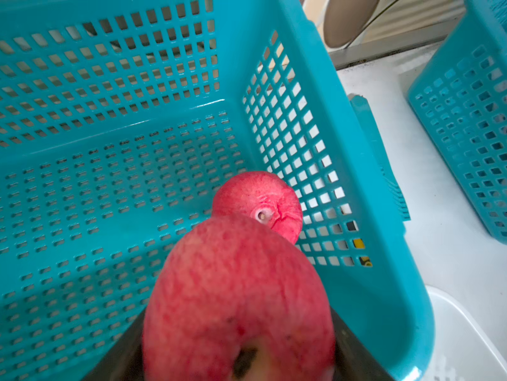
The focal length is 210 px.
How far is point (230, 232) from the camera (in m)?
0.074
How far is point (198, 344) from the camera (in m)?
0.061
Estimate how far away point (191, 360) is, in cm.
6.0
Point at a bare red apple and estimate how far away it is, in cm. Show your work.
Position in the image: (238, 296)
Endpoints: (150, 297), (327, 297)
Size in pixels = 327 − 150 = 177 px
True size ≈ 5.9 cm
Depth = focal length × true size ÷ size in pixels = 210 × 5.9 ÷ 177 = 7.0 cm
